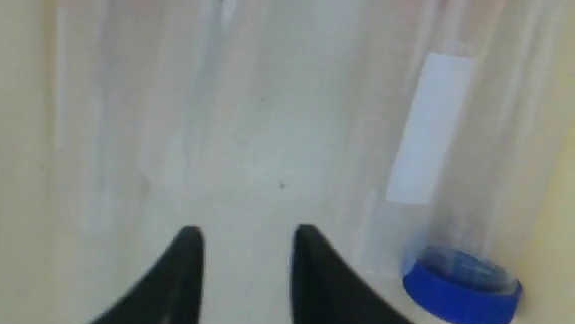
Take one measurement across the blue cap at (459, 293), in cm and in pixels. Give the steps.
Real span ≈ 2.4 cm
Opposite edges: (448, 321), (474, 256)
Span in pixels = sqrt((474 - 448)^2 + (321 - 256)^2) = 70 px
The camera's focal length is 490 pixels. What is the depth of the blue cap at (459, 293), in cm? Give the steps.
Depth = focal length * real span / span in pixels = 490 * 2.4 / 70 = 16.8 cm
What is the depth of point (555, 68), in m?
0.15
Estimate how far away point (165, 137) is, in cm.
16.4
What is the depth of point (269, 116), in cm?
16.0
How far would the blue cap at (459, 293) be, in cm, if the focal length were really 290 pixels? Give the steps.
Depth = focal length * real span / span in pixels = 290 * 2.4 / 70 = 9.9 cm
